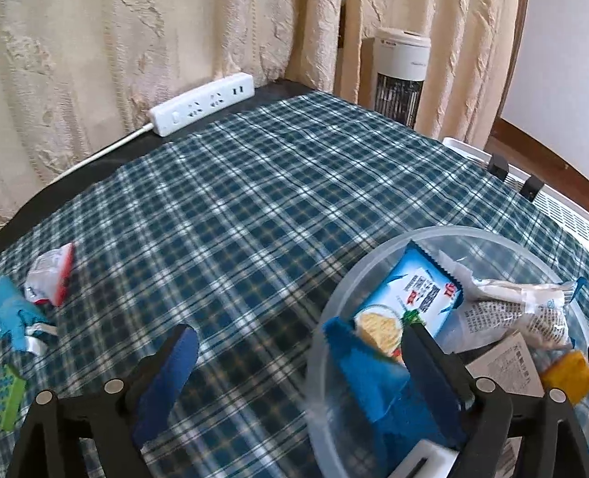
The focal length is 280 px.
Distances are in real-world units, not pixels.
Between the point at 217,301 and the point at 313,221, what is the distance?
0.106 metres

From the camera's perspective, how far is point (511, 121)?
1.769 metres

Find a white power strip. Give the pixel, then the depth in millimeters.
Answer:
(202,110), 404 millimeters

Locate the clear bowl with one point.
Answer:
[330, 312]

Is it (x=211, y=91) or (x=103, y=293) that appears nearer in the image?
(x=103, y=293)

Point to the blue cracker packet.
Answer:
(410, 307)

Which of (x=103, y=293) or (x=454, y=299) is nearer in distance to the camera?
(x=454, y=299)

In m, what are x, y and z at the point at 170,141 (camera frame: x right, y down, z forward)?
(-0.182, -0.144, 0.370)

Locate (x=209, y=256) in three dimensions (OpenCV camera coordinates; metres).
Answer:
(-0.071, 0.014, 0.229)

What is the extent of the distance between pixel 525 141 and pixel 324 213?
262.9cm

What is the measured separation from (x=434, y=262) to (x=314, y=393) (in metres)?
0.111

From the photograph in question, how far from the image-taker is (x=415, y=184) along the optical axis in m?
0.277

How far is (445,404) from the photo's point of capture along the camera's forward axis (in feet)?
0.213

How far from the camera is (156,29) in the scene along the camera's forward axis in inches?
11.40

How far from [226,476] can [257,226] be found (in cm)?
19.8

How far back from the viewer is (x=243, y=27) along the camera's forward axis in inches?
14.18

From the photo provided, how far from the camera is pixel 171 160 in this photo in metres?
0.331

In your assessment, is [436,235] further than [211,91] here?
No

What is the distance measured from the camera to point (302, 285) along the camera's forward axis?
0.207m

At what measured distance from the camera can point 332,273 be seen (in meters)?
0.212
